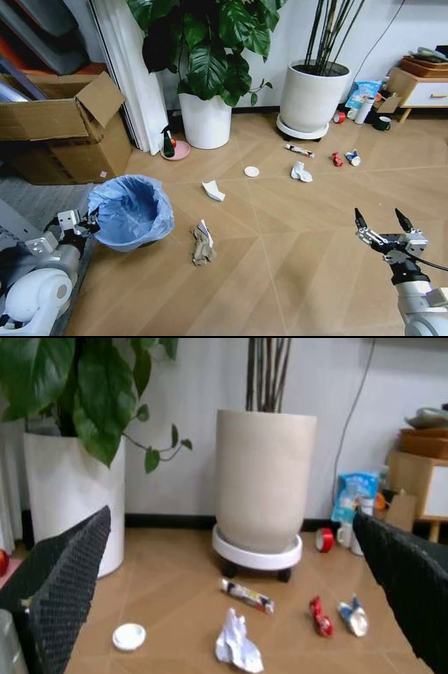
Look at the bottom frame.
**Question:** Judging from the image, how far is the blue-white scrap @ 354,616 from the crumpled white wad @ 237,643?
A) 42.2 centimeters B) 13.1 centimeters C) 75.8 centimeters D) 23.5 centimeters
**Answer:** A

**Question:** From the camera's viewpoint, is the crumpled white wad @ 237,643 closer in than the tube wrapper @ 247,595?
A) No B) Yes
**Answer:** B

**Question:** Tell me the distance from the camera to pixel 250,548.
A) 212.6 centimeters B) 398.4 centimeters C) 113.4 centimeters
**Answer:** C

**Question:** Which is the far one, the red scrap @ 320,618 or pixel 49,394?
A) pixel 49,394 B) the red scrap @ 320,618
**Answer:** B

